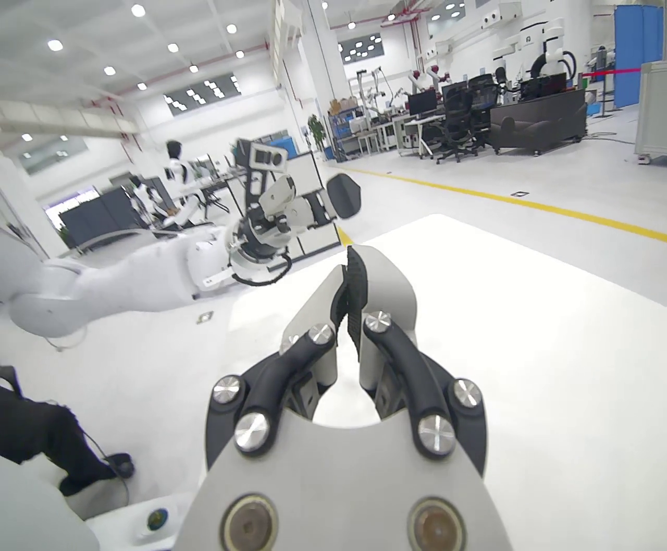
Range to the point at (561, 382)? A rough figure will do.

roughly 24cm

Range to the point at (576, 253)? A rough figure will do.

roughly 133cm

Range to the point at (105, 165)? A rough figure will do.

roughly 542cm

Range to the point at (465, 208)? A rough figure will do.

roughly 231cm

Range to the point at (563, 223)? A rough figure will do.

roughly 161cm

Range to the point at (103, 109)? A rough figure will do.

roughly 517cm

